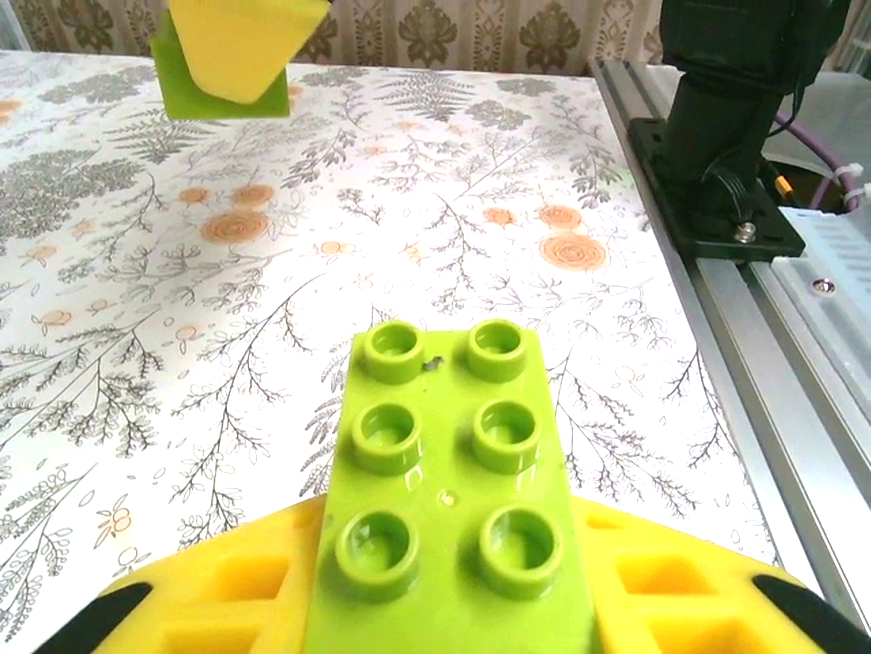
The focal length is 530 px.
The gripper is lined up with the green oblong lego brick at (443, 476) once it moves 0.001 meters to the left and 0.022 meters up.
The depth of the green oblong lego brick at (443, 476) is 0.073 meters.
